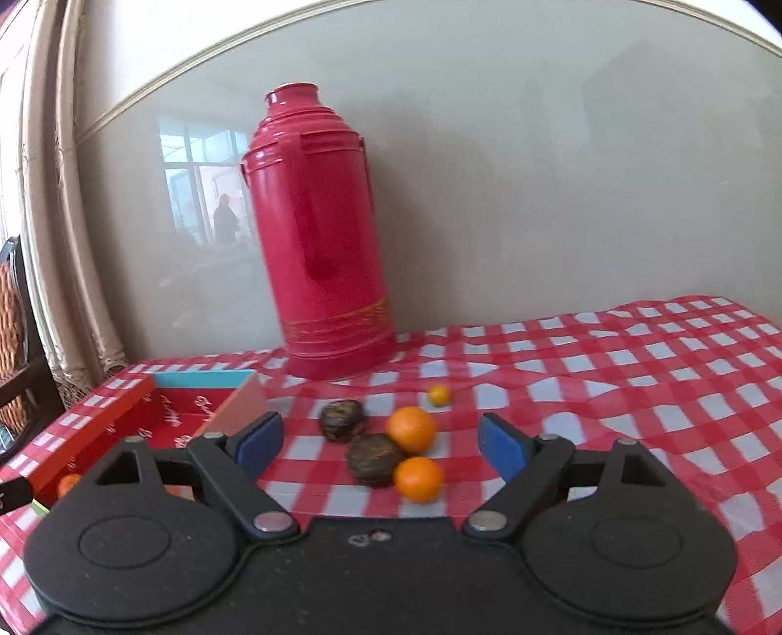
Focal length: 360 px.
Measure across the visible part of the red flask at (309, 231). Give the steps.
Real size ≈ 13.3 cm
Opposite edges: (262, 243), (372, 217)
Size in pixels = √((372 - 262)² + (243 - 217)²) = 113 px
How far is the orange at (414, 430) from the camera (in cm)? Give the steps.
Real size ≈ 3.9 cm
Opposite edges: (394, 411), (430, 445)
Size in pixels = √((430 - 394)² + (445 - 411)²) = 50 px
Distance from the camera = focal length · real size / size in pixels = 360 · 3.9 / 50 = 28.1 cm
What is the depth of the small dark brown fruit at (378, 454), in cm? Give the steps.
Real size ≈ 3.9 cm
Opposite edges: (355, 478), (392, 441)
Size in pixels = √((392 - 355)² + (478 - 441)²) = 52 px
Distance from the camera = focal length · real size / size in pixels = 360 · 3.9 / 52 = 27.0 cm
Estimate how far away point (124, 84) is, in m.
0.49
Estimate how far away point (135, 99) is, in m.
0.49
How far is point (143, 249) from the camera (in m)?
0.60
